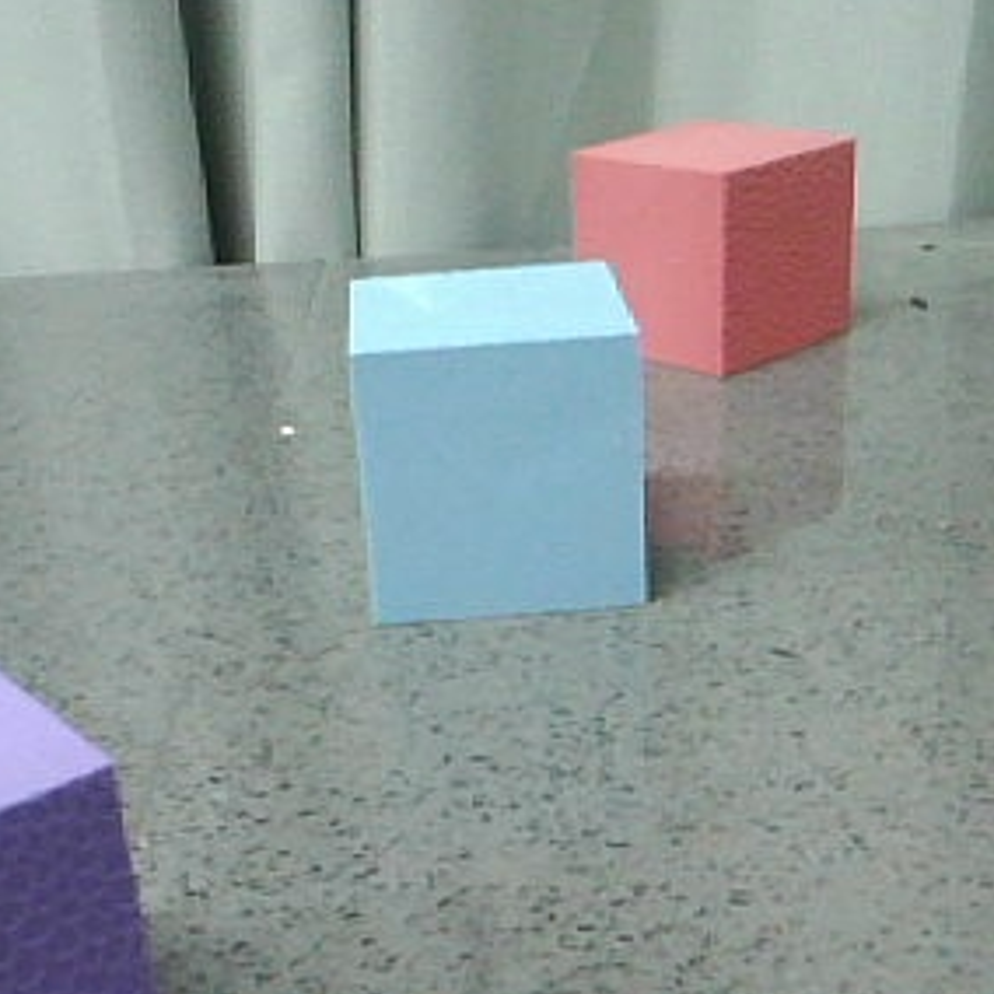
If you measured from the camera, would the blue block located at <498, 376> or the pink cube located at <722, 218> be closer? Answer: the blue block
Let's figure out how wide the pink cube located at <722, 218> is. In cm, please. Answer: 8 cm
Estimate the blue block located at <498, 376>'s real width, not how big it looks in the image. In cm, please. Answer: 6 cm
